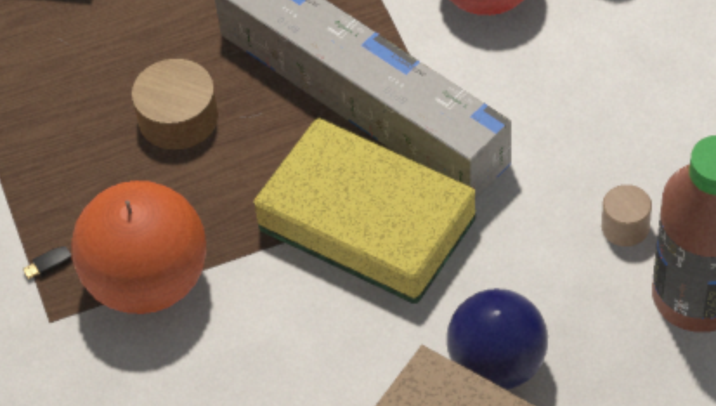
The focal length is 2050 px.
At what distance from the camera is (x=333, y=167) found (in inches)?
47.58

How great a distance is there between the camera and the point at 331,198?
1.196m

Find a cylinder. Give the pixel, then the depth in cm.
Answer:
[626,216], 118.4 cm

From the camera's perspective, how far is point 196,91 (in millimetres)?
1250

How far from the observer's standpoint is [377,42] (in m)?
1.242

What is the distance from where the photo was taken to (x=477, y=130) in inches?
47.22

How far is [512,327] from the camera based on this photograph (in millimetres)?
1110

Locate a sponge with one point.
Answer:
(366,210)

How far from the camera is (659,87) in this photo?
1.267 m
